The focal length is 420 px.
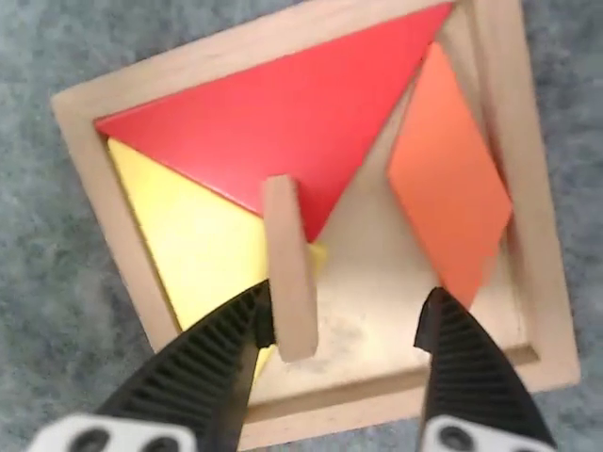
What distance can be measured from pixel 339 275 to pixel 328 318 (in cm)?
1.5

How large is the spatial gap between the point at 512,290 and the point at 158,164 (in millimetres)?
110

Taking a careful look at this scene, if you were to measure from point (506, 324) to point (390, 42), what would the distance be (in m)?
0.09

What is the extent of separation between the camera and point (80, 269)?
0.477 ft

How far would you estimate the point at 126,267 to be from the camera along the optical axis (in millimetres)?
130

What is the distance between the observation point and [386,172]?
12.0cm

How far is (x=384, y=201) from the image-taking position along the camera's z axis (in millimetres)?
123

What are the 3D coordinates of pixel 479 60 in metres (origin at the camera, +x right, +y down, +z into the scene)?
(0.043, -0.043, 0.110)

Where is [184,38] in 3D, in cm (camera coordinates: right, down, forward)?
(-3.6, -5.3, 12.0)

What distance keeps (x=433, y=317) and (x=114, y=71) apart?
0.370ft

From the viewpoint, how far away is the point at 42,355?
156 millimetres

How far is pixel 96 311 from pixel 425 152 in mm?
122

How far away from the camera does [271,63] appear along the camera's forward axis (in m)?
0.11

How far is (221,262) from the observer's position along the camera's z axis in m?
0.13

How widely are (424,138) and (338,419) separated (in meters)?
0.09

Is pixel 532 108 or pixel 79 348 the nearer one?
pixel 532 108

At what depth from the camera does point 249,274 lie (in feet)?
0.42

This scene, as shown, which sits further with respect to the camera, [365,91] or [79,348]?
[79,348]

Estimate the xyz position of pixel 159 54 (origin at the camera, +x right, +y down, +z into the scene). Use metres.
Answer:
(-0.043, -0.049, 0.121)

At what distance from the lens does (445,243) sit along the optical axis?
0.12 m
